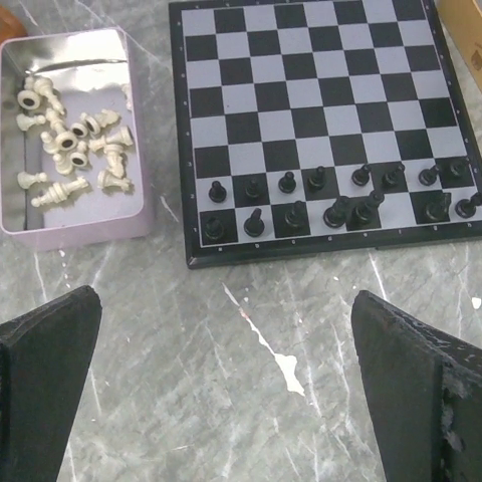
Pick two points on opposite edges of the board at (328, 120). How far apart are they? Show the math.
Real size ~ 27.8 cm
Opposite edges: (178, 136), (464, 106)
Apparent size = sqrt((464 - 178)**2 + (136 - 106)**2) = 288 px
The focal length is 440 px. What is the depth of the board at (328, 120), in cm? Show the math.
Depth = focal length * real size / apparent size = 440 * 27.8 / 288 = 42.5 cm
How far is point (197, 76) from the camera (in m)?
0.423
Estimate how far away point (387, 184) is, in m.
0.391
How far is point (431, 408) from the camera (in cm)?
8.7
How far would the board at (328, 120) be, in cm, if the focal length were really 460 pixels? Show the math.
Depth = focal length * real size / apparent size = 460 * 27.8 / 288 = 44.4 cm
